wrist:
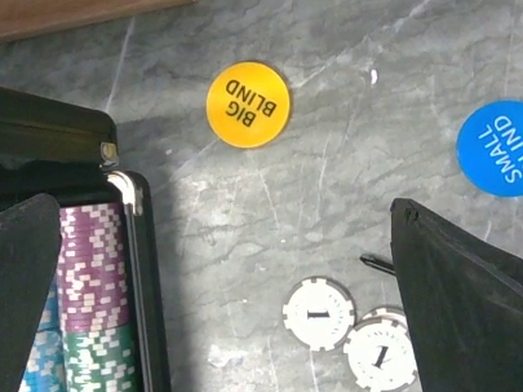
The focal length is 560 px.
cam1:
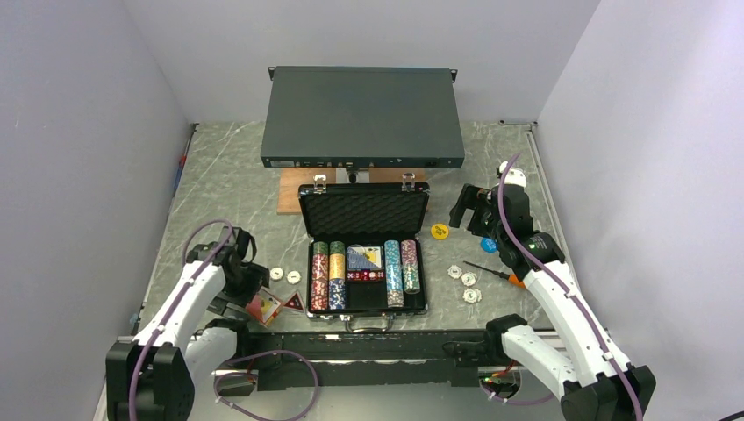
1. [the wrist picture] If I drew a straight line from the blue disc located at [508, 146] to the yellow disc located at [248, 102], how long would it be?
143 mm
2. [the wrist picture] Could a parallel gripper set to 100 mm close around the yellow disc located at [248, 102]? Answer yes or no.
yes
